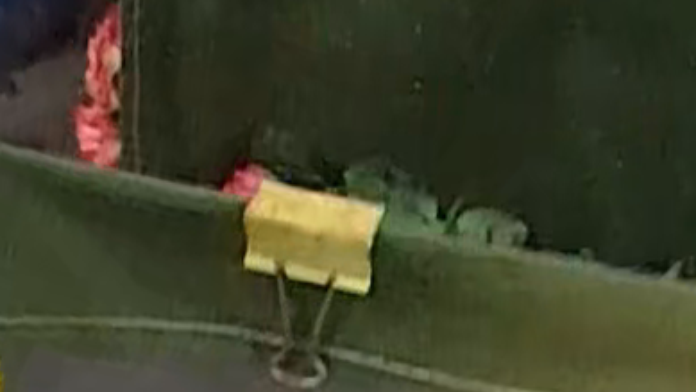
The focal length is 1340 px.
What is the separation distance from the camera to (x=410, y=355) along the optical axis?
1.108 ft

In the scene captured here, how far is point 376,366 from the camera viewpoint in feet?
1.121

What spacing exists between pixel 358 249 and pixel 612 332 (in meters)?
0.062

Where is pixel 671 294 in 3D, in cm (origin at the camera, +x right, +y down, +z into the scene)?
(7.3, 2.2, 30.6)

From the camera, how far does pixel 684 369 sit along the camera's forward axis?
0.321 m

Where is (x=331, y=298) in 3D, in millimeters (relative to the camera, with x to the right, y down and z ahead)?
(-4, 25, 329)

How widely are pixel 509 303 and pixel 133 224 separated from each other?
0.094m

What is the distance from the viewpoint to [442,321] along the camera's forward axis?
1.073ft

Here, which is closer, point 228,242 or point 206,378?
point 228,242

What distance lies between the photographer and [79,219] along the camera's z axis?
1.102 feet

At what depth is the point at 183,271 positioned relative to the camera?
336 millimetres

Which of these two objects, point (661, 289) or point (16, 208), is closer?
point (661, 289)

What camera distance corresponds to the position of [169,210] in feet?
1.067

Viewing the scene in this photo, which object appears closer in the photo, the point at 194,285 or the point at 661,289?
the point at 661,289

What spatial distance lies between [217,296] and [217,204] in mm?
32

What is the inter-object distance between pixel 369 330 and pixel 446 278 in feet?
0.094

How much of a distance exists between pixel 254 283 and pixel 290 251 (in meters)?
0.018

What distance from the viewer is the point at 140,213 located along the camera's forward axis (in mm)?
330

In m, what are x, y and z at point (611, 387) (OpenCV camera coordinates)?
(0.063, 0.046, 0.327)

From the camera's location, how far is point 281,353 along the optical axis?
13.54 inches
